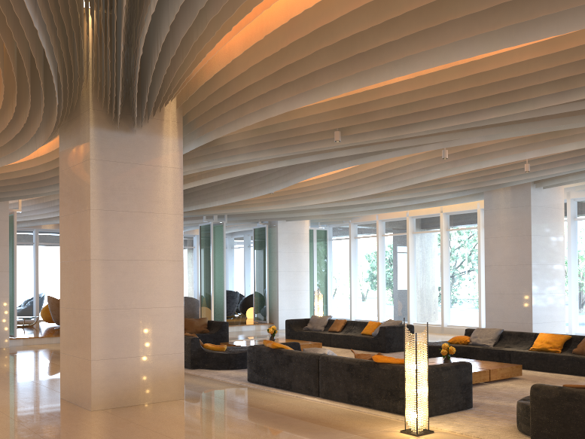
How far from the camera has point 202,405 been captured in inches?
336

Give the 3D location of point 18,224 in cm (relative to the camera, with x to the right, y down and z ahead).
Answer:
(-931, 22, 2360)

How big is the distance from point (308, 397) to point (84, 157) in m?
4.25

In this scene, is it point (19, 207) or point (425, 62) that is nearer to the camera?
point (425, 62)

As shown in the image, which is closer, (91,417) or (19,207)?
(91,417)

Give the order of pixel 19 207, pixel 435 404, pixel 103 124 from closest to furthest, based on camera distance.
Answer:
1. pixel 435 404
2. pixel 103 124
3. pixel 19 207

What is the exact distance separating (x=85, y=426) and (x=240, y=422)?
1.70m

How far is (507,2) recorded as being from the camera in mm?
5288

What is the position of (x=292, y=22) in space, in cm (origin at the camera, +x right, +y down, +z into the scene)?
(1, -184, 645)

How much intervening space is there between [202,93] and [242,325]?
13.4 m

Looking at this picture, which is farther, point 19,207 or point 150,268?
point 19,207

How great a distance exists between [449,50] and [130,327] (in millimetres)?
5282

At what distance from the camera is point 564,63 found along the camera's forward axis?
21.9 feet

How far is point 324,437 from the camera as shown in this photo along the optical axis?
663 centimetres

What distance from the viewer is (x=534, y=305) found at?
13712 millimetres

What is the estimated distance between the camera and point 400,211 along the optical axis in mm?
18689

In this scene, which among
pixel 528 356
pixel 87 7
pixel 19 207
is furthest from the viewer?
pixel 19 207

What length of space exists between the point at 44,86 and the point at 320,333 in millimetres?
8715

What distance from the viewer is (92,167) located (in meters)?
8.60

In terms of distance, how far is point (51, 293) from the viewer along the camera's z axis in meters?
25.0

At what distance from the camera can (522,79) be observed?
285 inches

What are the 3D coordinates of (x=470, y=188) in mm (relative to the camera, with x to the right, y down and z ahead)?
(3769, -659, 14026)

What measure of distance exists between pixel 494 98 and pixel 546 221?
7.32 meters
